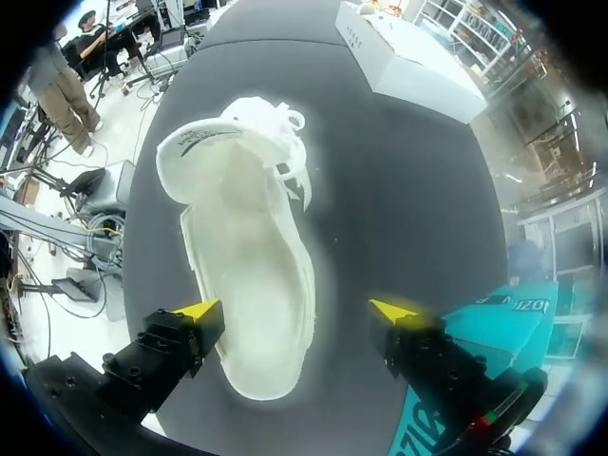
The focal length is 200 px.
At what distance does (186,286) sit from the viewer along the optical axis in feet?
0.65

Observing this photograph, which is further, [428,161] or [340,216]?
[428,161]

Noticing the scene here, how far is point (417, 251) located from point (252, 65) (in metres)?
0.42

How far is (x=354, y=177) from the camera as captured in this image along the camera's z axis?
9.55 inches

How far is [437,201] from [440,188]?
0.091 ft

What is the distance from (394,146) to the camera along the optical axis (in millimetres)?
261

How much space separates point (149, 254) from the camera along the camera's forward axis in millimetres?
201

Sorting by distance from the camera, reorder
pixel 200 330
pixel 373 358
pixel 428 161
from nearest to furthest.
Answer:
pixel 200 330 < pixel 373 358 < pixel 428 161

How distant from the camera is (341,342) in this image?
203 mm

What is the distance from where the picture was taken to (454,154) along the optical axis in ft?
0.92

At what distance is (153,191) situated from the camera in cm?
21.6

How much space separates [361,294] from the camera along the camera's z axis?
0.706ft

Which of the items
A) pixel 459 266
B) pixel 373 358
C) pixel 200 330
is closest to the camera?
pixel 200 330

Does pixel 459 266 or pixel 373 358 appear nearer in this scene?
pixel 373 358

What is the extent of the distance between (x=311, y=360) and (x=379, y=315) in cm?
15.3

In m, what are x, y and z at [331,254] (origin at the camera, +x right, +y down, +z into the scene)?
(0.038, 0.026, 0.221)

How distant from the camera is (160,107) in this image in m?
0.24

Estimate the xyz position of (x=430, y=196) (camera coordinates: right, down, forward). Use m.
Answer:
(0.202, -0.052, 0.251)

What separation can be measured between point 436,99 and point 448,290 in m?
0.36

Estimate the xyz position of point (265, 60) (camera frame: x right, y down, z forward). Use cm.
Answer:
(-6.1, -32.8, 28.0)

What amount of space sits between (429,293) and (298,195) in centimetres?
22.2

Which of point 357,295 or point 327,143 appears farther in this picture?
point 327,143

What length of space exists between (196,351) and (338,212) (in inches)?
7.95
